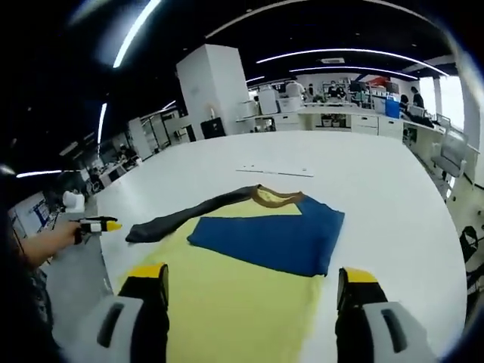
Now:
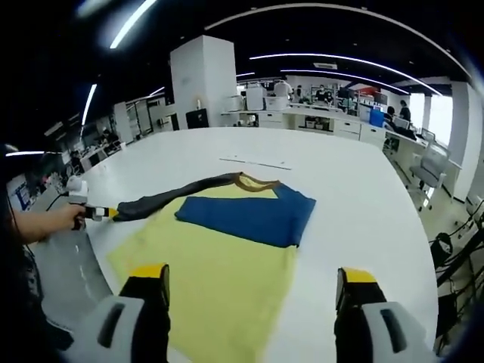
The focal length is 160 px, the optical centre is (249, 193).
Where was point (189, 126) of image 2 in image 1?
[205, 136]
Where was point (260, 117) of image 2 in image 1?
[276, 120]
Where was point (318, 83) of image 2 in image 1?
[328, 79]
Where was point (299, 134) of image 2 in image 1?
[317, 134]
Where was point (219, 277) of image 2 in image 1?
[235, 313]
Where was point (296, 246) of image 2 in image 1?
[324, 275]
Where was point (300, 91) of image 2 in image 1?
[312, 90]
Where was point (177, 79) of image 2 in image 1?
[186, 90]
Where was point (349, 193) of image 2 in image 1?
[379, 200]
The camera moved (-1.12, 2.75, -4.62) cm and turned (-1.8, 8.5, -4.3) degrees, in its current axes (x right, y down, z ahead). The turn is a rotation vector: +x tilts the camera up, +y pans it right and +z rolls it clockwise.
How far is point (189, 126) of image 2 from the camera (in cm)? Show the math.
In image 1: (205, 136)
Lens distortion: too large to triangulate
Depth: about 249.9 cm
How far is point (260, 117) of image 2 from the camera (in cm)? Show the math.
In image 1: (276, 120)
Lens distortion: too large to triangulate
Depth: about 216.8 cm
